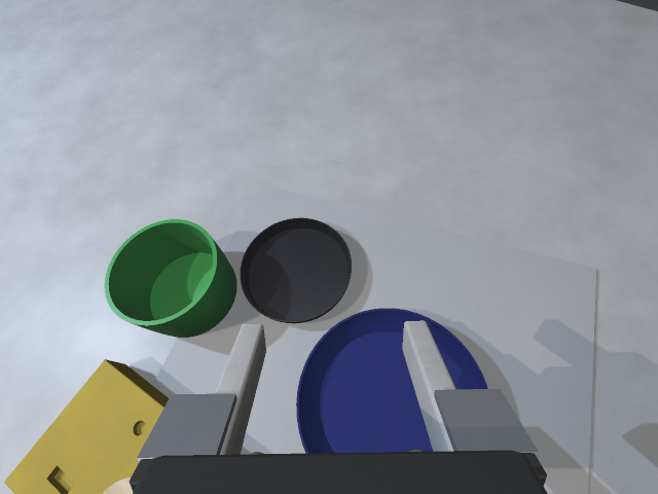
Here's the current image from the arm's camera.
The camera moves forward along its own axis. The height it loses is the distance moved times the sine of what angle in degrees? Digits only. 63
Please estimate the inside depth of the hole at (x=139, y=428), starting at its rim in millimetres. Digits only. 4
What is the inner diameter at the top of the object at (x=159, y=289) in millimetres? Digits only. 75
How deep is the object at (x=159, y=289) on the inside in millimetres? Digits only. 48
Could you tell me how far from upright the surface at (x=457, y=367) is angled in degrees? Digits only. 44
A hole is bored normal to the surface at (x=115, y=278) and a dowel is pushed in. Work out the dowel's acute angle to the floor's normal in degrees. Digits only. 89
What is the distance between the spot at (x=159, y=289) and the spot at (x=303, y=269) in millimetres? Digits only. 123
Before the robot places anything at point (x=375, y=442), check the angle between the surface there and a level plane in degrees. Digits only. 0
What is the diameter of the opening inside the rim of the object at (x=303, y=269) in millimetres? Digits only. 88
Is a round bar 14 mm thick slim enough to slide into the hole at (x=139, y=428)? no
